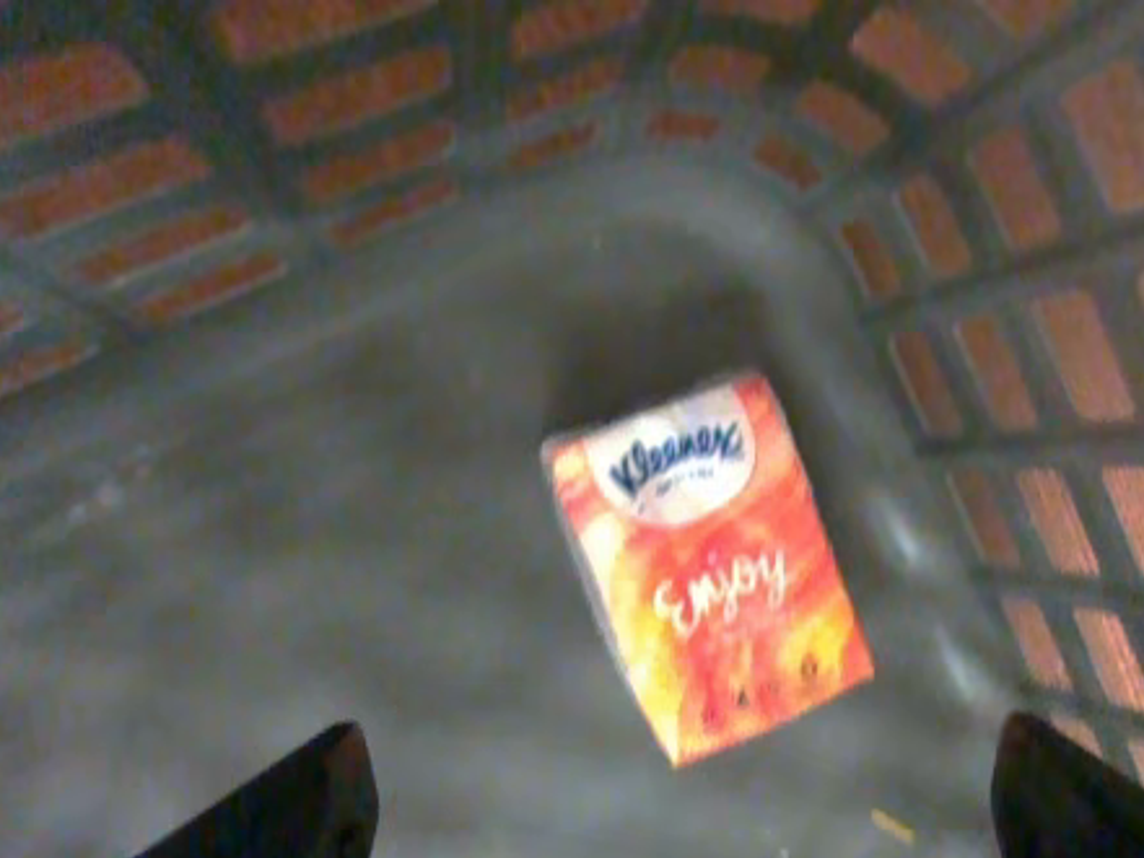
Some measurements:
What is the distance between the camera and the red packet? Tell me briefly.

The camera is separated from the red packet by 17.6 cm.

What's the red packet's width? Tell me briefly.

The estimated width of the red packet is 5.2 cm.

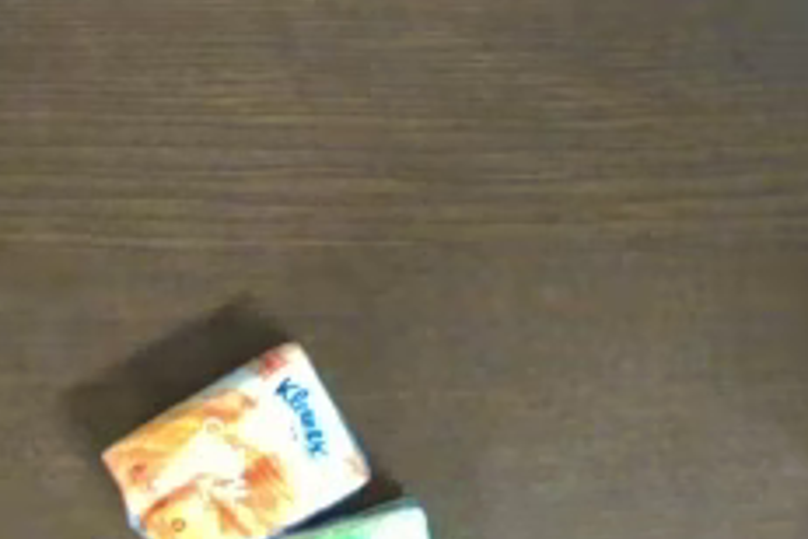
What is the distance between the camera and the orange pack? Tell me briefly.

The camera is separated from the orange pack by 37.3 cm.

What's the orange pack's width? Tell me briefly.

The estimated width of the orange pack is 5.3 cm.

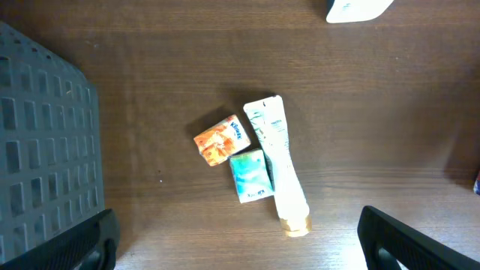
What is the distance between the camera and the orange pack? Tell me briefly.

The camera is separated from the orange pack by 37.3 cm.

